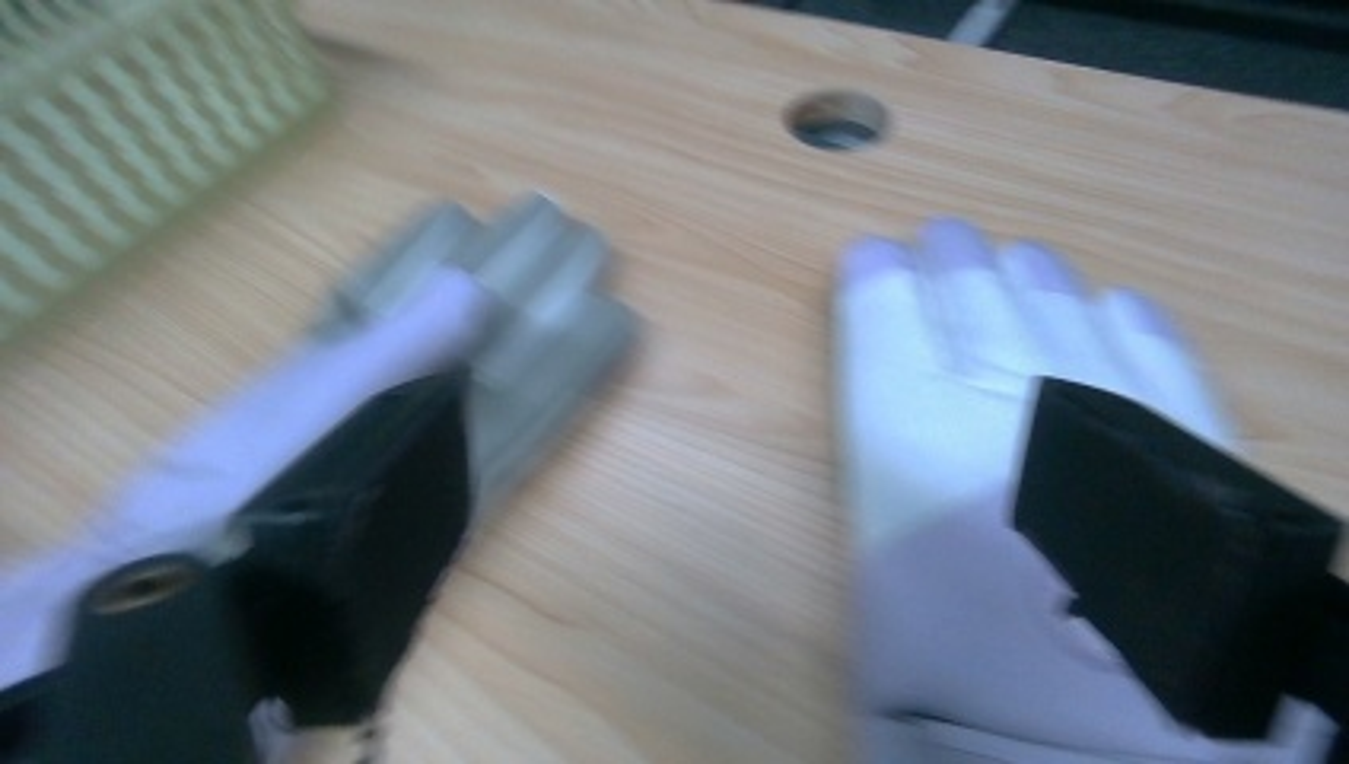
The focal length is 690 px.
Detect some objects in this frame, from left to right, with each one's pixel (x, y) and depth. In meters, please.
- light green plastic basket: [119, 116], 0.292 m
- white glove: [186, 495], 0.208 m
- white glove: [965, 641], 0.161 m

